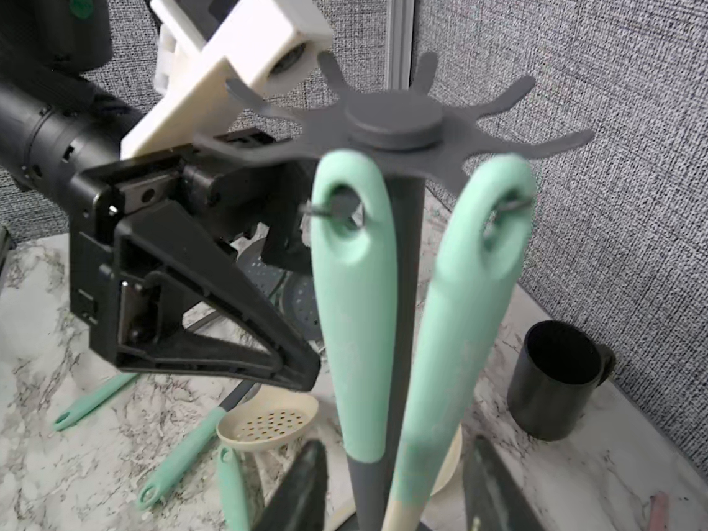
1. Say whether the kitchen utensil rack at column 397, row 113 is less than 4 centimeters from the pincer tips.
no
